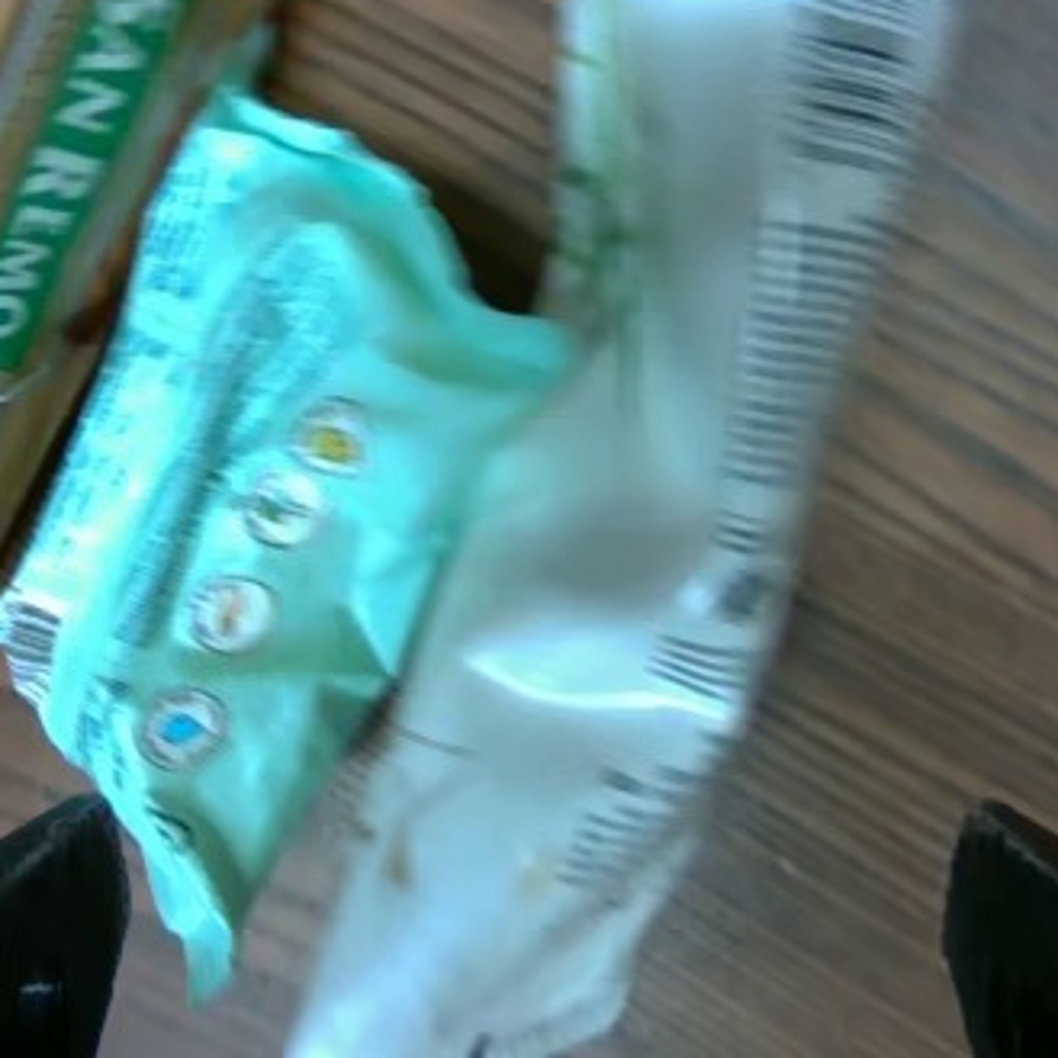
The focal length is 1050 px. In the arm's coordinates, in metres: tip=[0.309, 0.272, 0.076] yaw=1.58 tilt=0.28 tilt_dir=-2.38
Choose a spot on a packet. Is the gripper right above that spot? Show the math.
Packet: at (316, 387)
Spot straight below the gripper: (586, 700)
Gap right in the picture ~ -0.042 m
Gap up in the picture ~ 0.034 m
Picture right, in the arm's axes = (cos(yaw), sin(yaw)) = (cos(1.58), sin(1.58)) = (-0.009, 1.000)
Picture up, in the arm's axes = (-sin(yaw), cos(yaw)) = (-1.000, -0.009)
Move = gap right * picture right + gap up * picture up = -0.042 * (-0.009, 1.000) + 0.034 * (-1.000, -0.009) = (-0.034, -0.042) m
Goal = tip + move = (0.309, 0.272) + (-0.034, -0.042) = (0.275, 0.230) m
Length of the move = sqrt((-0.034)**2 + (-0.042)**2) = 0.054 m
Lined up (within 0.02 m)? 0.054 >= 0.02, so no
